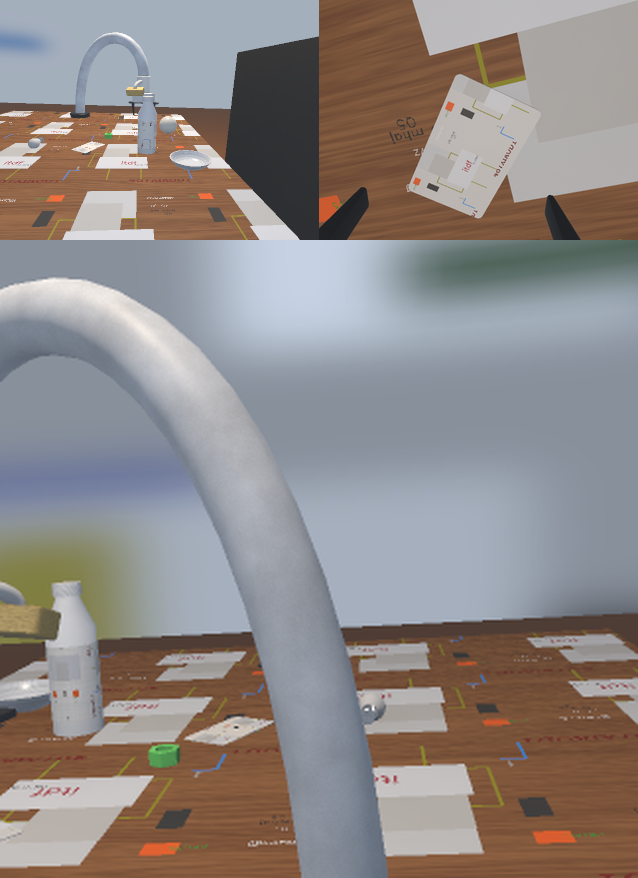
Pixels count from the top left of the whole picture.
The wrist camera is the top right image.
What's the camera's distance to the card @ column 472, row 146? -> 15.4cm
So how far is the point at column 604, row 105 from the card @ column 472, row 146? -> 8.0cm
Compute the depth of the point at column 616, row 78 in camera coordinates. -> 13.6cm
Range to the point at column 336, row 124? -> 15.5cm
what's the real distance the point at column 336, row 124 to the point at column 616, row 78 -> 16.6cm
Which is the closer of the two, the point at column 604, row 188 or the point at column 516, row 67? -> the point at column 516, row 67
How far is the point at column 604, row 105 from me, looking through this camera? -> 14.1cm
